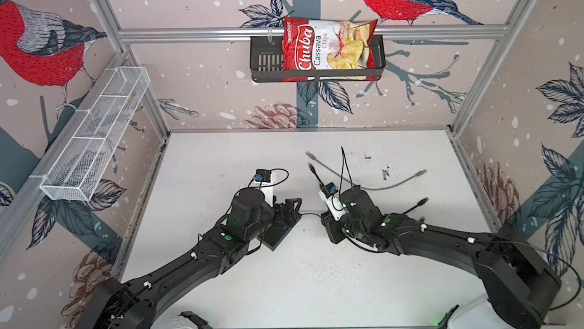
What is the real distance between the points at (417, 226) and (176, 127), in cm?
103.8
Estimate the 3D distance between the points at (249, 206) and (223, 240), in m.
0.085
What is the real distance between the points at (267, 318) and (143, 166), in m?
0.721
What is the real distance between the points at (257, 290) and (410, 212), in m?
0.543
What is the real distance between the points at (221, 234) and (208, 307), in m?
0.312
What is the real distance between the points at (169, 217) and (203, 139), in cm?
36.0
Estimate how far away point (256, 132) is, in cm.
129.6
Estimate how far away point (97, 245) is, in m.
0.873
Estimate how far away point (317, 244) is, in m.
0.925
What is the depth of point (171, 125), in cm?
127.5
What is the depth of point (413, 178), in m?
1.087
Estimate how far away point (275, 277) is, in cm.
86.4
